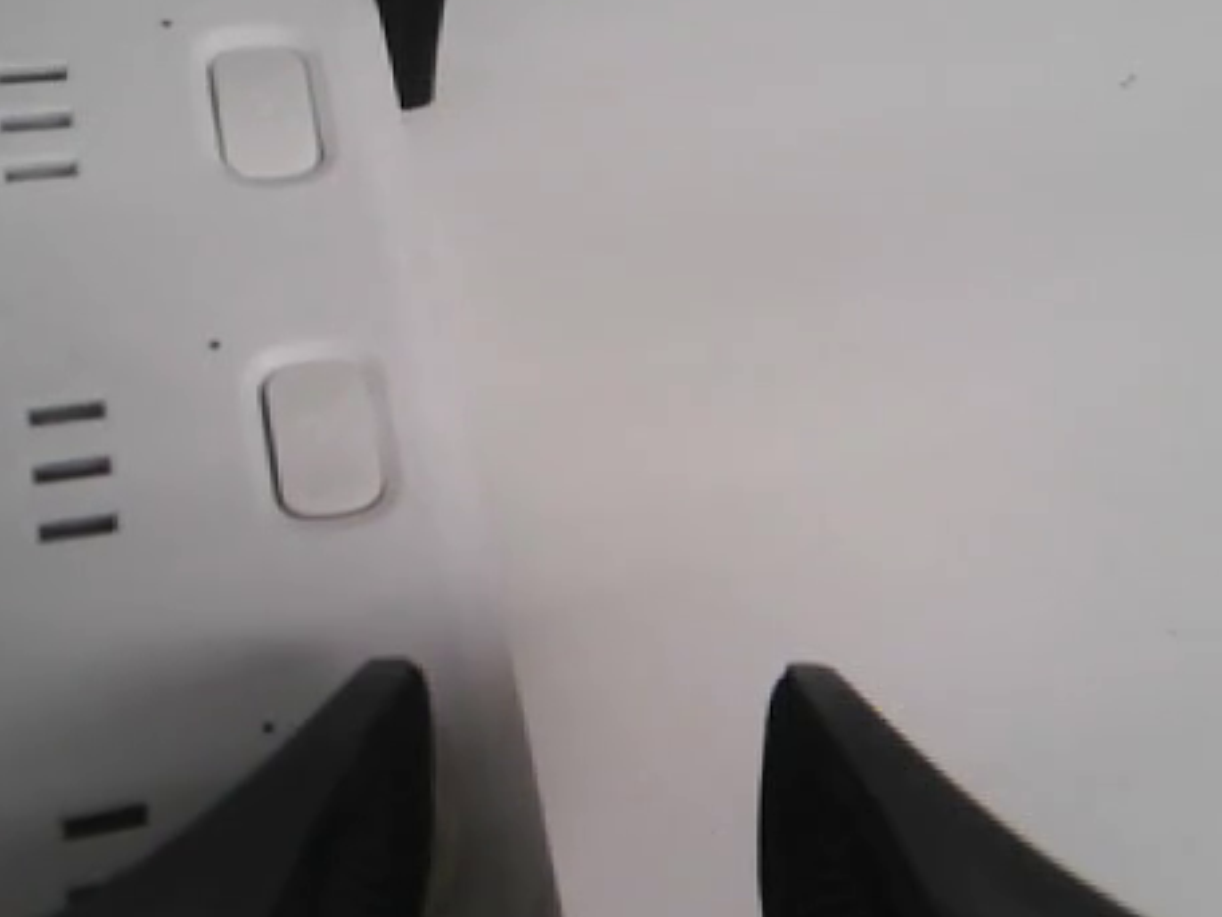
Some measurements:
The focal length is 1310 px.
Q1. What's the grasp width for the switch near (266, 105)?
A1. 1.1 centimeters

